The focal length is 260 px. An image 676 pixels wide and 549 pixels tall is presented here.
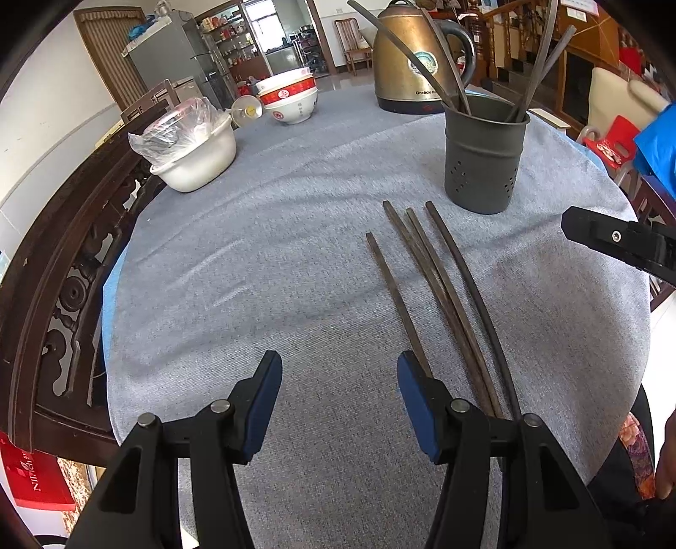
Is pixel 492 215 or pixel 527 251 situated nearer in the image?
pixel 527 251

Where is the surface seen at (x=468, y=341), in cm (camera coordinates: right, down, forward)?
(8.9, 3.5, 15.9)

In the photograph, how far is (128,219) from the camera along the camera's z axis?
0.42 m

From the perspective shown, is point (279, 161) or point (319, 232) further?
point (279, 161)

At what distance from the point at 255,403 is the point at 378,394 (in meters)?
0.10

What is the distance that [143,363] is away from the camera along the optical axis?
0.22 meters

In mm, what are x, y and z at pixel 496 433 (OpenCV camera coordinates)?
(50, 45, 62)

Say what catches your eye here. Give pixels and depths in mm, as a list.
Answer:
- grey-clothed worktop (254, 275): 241 mm

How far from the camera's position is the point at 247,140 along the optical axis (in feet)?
1.52

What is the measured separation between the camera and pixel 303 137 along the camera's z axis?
0.39 m

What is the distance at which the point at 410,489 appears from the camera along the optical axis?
0.382ft

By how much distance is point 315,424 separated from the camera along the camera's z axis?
15.5 centimetres

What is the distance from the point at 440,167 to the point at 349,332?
0.22 meters

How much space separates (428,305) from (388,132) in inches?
11.55

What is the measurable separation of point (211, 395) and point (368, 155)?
0.33 meters

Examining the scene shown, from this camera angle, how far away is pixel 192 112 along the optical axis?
0.30 m

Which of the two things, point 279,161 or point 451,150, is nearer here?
point 451,150

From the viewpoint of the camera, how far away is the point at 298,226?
0.26m
